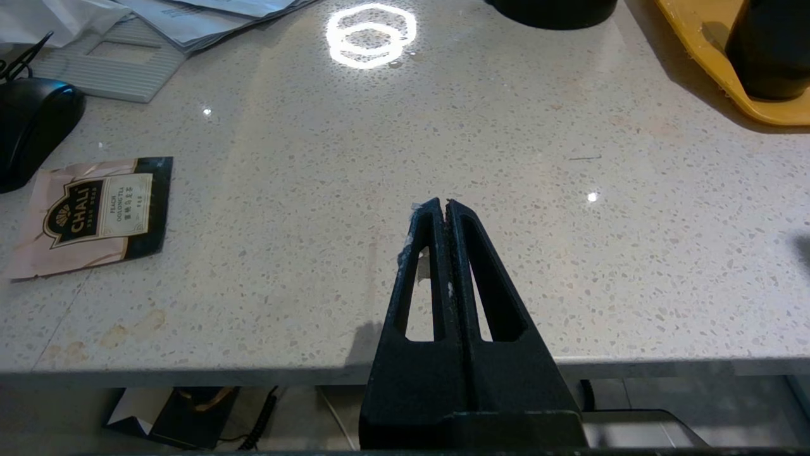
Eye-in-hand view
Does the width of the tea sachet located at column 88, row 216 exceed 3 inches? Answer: Yes.
